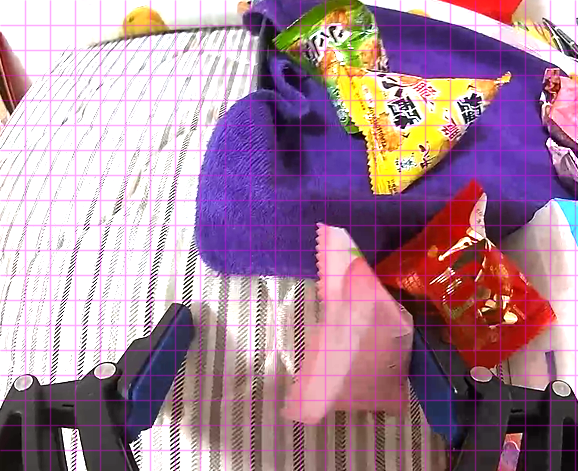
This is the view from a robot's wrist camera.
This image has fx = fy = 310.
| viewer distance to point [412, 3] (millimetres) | 204 |
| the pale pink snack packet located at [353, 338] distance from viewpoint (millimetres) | 89 |
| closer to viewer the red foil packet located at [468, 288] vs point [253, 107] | red foil packet located at [468, 288] |
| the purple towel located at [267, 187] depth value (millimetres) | 104 |
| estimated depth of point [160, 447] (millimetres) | 93 |
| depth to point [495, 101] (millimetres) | 203 |
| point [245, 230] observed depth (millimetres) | 112 |
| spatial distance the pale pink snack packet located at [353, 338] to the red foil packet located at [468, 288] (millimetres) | 46 |
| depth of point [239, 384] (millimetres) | 108 |
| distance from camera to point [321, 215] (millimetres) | 104 |
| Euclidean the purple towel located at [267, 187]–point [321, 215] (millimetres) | 21 |
